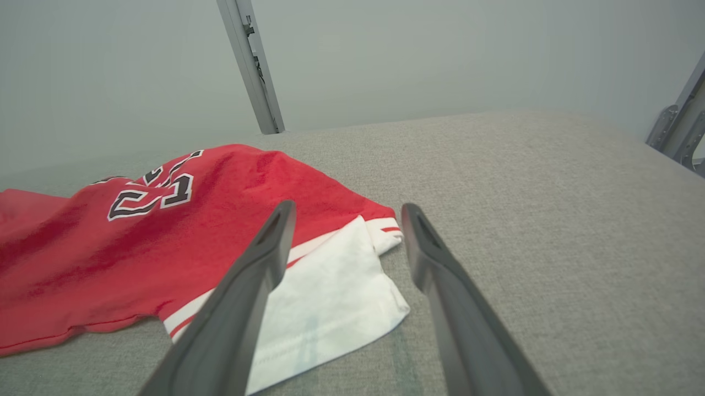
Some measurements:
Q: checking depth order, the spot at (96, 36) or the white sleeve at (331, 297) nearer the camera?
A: The white sleeve at (331, 297).
